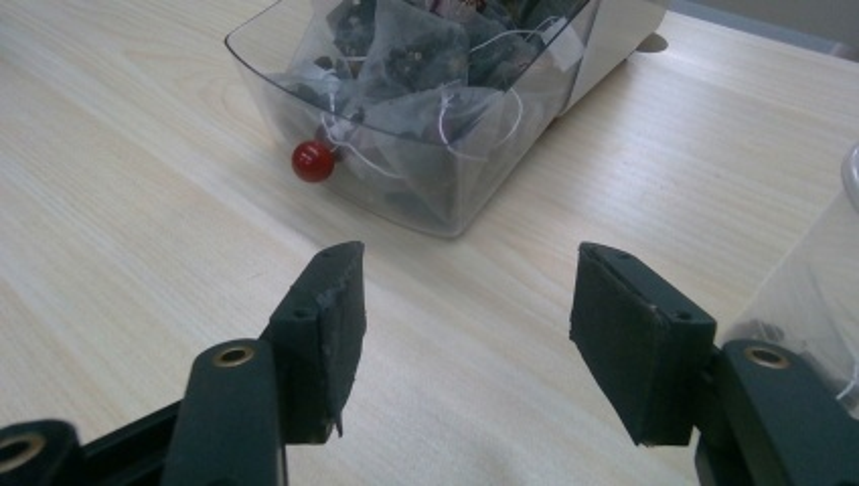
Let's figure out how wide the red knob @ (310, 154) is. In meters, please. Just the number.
0.016
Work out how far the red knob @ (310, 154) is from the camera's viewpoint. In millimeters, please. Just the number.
176
